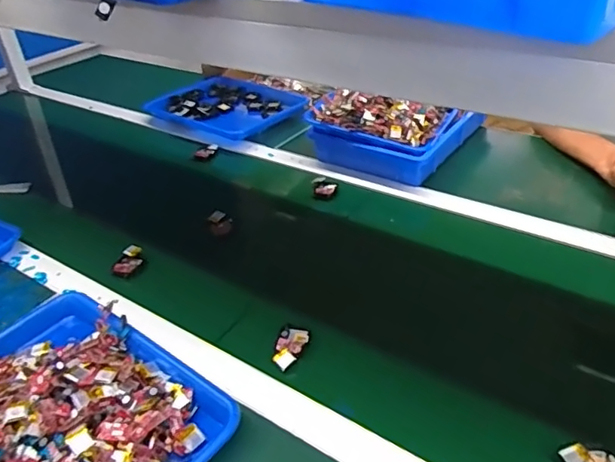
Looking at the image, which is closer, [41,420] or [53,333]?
[41,420]

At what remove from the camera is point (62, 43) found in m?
1.705

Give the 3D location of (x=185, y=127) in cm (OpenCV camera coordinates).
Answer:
(-26.2, -23.2, 115.1)

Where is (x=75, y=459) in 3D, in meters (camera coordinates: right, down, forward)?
(-0.202, 0.196, 0.513)

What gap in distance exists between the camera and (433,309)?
0.835 meters

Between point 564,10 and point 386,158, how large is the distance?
2.219 ft

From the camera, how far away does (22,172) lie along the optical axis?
1.436m

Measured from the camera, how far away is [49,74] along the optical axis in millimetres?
1605

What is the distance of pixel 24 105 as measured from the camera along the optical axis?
4.591ft

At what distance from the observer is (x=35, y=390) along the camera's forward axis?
1.818 feet

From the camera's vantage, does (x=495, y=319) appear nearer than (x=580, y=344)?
Yes

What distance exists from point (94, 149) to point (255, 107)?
0.570m

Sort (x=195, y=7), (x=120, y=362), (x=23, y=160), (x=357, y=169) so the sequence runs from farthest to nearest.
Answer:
1. (x=23, y=160)
2. (x=357, y=169)
3. (x=120, y=362)
4. (x=195, y=7)

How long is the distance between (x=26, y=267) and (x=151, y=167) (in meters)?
0.826

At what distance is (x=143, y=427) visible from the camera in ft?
1.771

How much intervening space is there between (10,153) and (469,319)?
3.954 feet

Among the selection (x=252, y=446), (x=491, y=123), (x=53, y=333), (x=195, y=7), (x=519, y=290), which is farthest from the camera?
(x=491, y=123)

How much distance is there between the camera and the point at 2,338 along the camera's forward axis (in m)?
0.677

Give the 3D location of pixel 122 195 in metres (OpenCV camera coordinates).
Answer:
(-0.544, -0.119, 1.619)

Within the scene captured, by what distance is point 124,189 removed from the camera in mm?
1612

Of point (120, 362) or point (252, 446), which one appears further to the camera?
point (120, 362)

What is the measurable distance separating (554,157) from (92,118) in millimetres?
1160

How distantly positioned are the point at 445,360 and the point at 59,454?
52.5 centimetres
